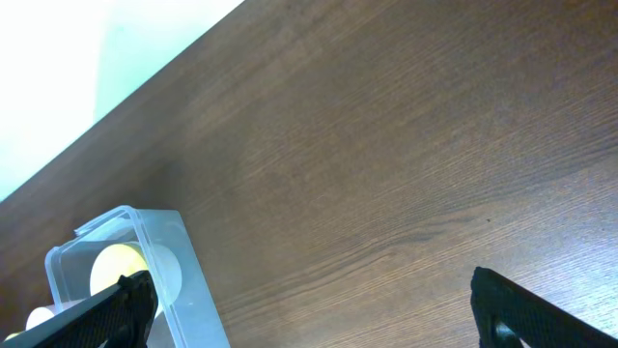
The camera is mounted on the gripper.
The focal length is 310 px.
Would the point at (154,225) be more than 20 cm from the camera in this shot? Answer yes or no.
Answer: Yes.
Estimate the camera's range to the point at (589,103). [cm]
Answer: 31.8 cm.
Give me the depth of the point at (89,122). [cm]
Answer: 56.2 cm.
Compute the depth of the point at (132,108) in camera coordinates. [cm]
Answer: 54.0 cm.
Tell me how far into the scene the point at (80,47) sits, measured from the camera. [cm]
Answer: 42.5 cm.
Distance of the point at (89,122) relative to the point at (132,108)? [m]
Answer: 0.096 m.
